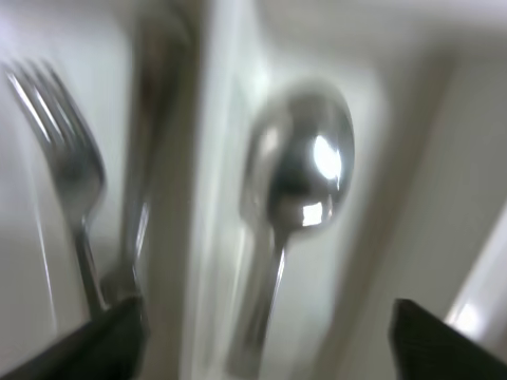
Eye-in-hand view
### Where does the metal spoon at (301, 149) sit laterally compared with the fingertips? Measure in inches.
right by 0.7 inches

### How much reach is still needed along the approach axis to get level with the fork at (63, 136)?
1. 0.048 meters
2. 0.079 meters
2.

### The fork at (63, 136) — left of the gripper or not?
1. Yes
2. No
1.

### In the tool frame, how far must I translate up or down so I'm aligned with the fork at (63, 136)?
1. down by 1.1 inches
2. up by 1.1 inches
2.

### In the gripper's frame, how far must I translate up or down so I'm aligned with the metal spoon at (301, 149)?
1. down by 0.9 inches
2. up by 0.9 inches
2.

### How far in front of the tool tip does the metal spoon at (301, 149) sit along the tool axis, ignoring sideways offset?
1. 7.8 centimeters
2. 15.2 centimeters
1.

